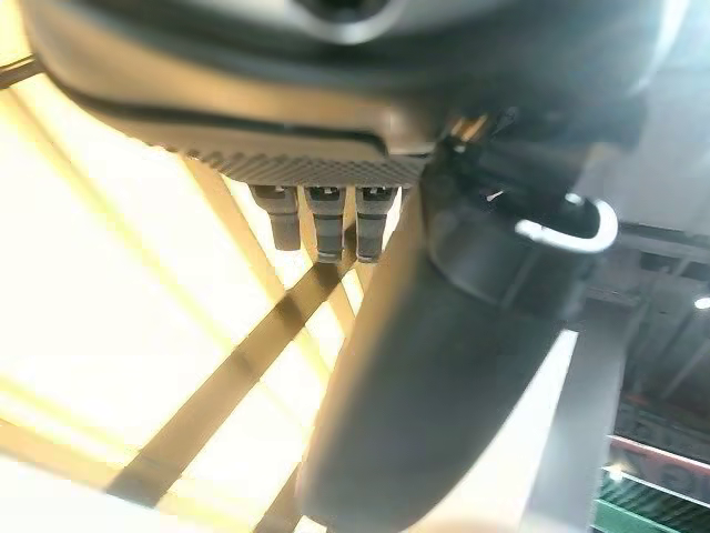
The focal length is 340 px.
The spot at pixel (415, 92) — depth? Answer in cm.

5 centimetres.

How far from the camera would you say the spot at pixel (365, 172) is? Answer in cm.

It's 7 centimetres away.

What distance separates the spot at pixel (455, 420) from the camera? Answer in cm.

The depth is 7 centimetres.

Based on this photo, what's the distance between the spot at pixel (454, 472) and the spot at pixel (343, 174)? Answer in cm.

It comes to 7 centimetres.

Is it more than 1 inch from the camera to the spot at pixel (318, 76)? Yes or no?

yes

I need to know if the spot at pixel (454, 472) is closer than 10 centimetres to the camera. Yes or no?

yes

